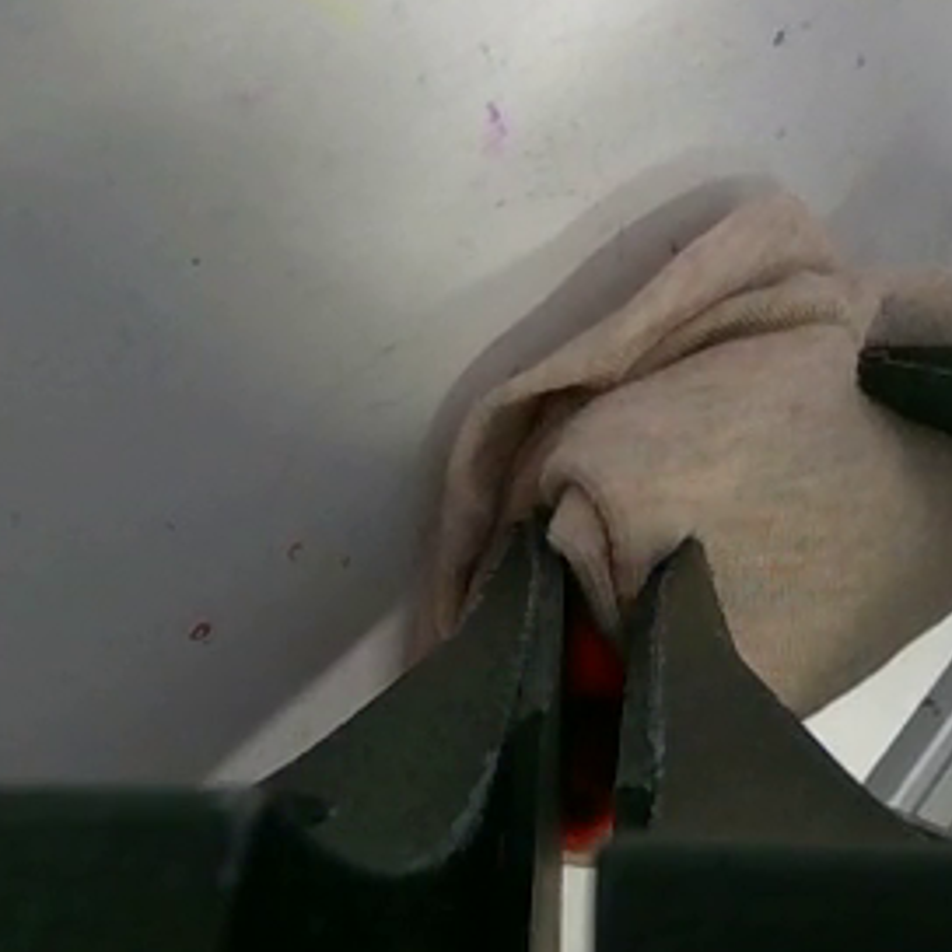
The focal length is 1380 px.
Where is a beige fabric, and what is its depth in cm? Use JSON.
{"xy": [705, 414], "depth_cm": 15.1}
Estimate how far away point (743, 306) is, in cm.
16.9
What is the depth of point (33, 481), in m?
0.112
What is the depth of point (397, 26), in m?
0.127
